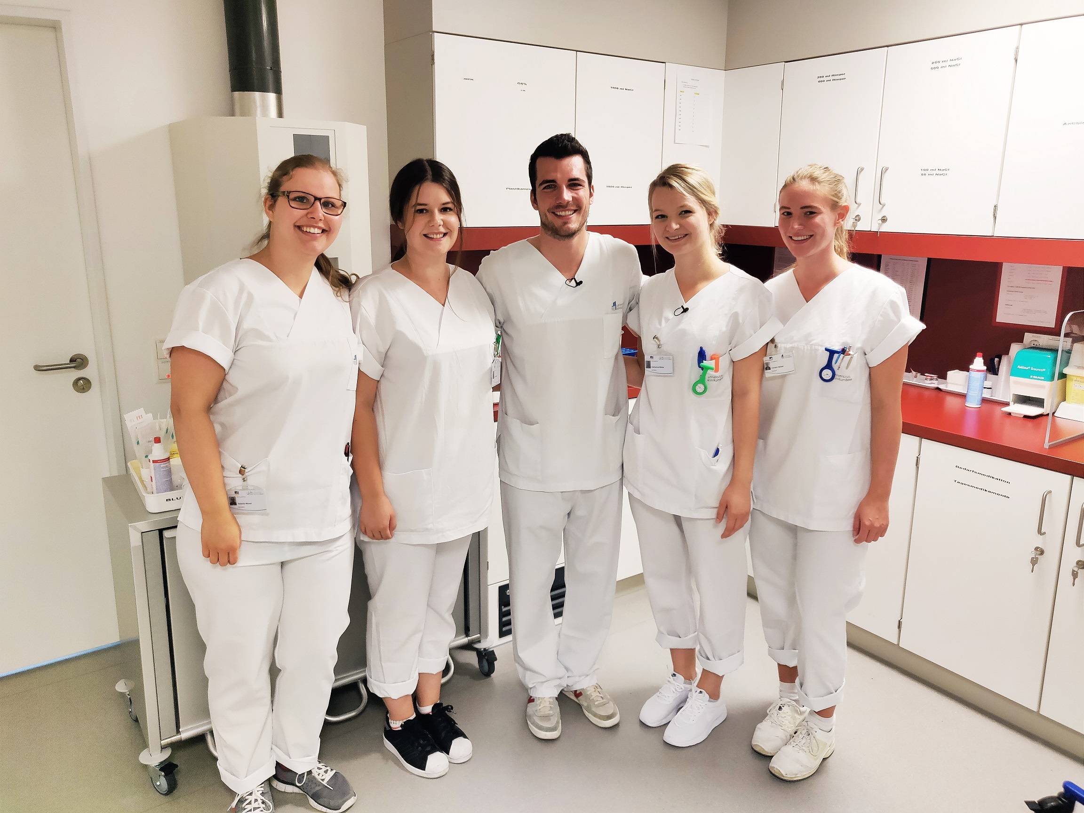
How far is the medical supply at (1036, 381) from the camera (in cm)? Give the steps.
Edges: (1034, 346), (1034, 416)
Physical size ≈ 24.1 cm
Apparent size = 416 - 346 = 70 px
Focal length ≈ 780 px
Depth = focal length × physical size / apparent size = 780 × 24.1 / 70 = 268.5 cm
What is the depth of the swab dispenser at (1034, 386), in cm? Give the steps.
Edges: (1034, 346), (1034, 416)
Physical size ≈ 24.1 cm
Apparent size = 416 - 346 = 70 px
Depth = focal length × physical size / apparent size = 780 × 24.1 / 70 = 268.5 cm
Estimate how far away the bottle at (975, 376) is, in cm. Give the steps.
Edges: (980, 352), (973, 407)
Physical size ≈ 19.8 cm
Apparent size = √((980 - 973)² + (407 - 352)²) = 55 px
Depth = focal length × physical size / apparent size = 780 × 19.8 / 55 = 280.8 cm
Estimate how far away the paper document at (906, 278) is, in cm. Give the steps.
Edges: (916, 257), (916, 318)
Physical size ≈ 26.2 cm
Apparent size = 318 - 257 = 61 px
Depth = focal length × physical size / apparent size = 780 × 26.2 / 61 = 335.0 cm
